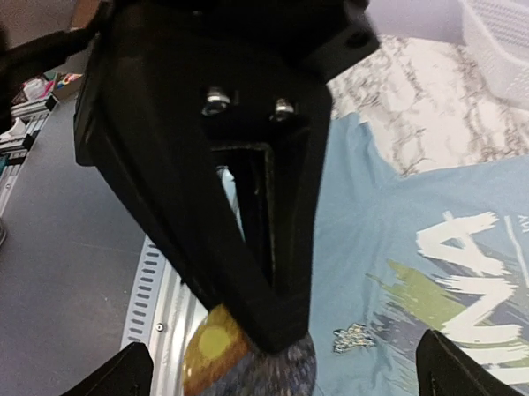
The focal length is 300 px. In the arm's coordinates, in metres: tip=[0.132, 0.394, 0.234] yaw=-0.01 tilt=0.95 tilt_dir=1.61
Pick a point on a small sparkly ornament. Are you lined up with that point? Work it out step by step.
Small sparkly ornament: at (234, 383)
Where the gripper would land if lowered vertically: (278, 363)
Gap right in the image: about -0.008 m
Gap up in the image: about -0.005 m
Image right, in the arm's axes = (cos(yaw), sin(yaw)) = (cos(-0.01), sin(-0.01)) = (1.000, -0.010)
Image up, in the arm's axes = (-sin(yaw), cos(yaw)) = (0.010, 1.000)
Move = gap right * image right + gap up * image up = -0.008 * (1.000, -0.010) + (-0.005) * (0.010, 1.000) = (-0.008, -0.005) m
New position = tip + move = (0.132, 0.394) + (-0.008, -0.005) = (0.124, 0.389) m
Length of the move = sqrt((-0.008)^2 + (-0.005)^2) = 0.009 m
Lined up (within 0.02 m)? 0.009 < 0.02, so yes
